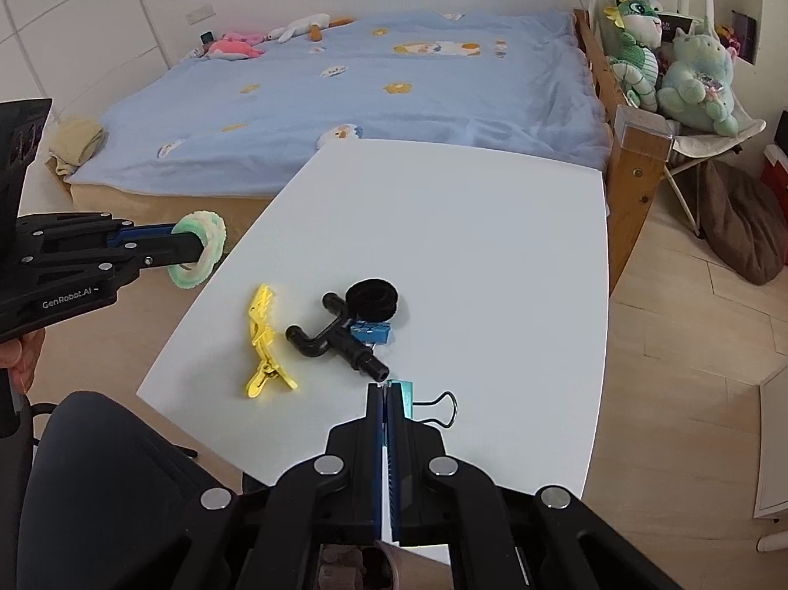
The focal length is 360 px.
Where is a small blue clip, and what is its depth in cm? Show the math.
Position in the image: (371, 331)
Opposite edges: (350, 332), (390, 332)
Apparent size = 390 - 350 = 40 px
Physical size: about 2.7 cm
Depth = focal length * physical size / apparent size = 360 * 2.7 / 40 = 24.3 cm
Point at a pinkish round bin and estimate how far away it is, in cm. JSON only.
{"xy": [357, 589], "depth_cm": 46.7}
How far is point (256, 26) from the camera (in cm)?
137.3
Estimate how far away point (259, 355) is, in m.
0.250
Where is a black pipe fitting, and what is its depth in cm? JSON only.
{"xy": [333, 342], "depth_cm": 24.4}
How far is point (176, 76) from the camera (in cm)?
123.4
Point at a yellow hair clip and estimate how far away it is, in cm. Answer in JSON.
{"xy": [266, 342], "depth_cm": 26.0}
